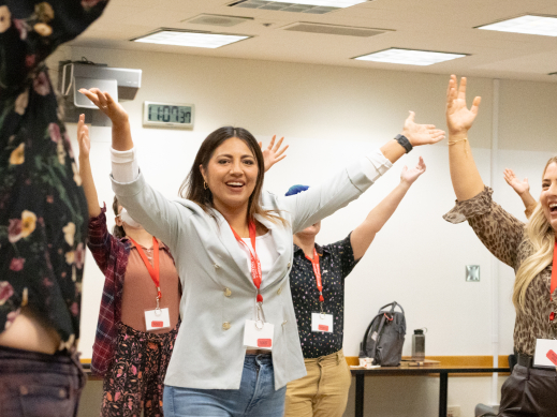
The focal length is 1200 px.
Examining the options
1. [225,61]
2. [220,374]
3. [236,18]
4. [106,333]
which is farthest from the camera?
[225,61]

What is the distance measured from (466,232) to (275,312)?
711cm

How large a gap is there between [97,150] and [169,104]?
733 millimetres

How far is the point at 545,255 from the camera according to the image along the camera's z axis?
4046mm

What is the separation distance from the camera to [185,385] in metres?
3.82

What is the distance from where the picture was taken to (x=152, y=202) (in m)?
3.87

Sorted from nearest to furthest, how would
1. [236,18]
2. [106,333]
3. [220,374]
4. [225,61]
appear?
1. [220,374]
2. [106,333]
3. [236,18]
4. [225,61]

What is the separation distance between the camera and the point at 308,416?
6.05 metres

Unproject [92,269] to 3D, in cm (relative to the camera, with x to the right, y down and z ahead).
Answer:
(-149, 49, 954)

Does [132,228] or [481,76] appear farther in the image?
[481,76]

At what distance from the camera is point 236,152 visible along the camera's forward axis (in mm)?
4141

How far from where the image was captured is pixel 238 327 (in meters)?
3.90

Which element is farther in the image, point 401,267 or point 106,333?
point 401,267

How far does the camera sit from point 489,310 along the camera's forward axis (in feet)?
36.5

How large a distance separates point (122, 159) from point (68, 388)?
7.07ft

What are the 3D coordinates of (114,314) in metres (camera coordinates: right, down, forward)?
(-0.85, 0.55, 6.15)

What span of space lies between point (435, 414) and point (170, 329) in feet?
16.8

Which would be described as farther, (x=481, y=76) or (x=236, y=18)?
(x=481, y=76)

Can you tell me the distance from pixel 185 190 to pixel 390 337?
5.68 metres

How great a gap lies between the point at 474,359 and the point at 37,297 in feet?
32.5

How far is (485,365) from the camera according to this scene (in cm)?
1104

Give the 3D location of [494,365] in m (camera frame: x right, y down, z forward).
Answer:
(1.95, 1.42, 11.10)

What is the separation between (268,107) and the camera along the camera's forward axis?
1033cm
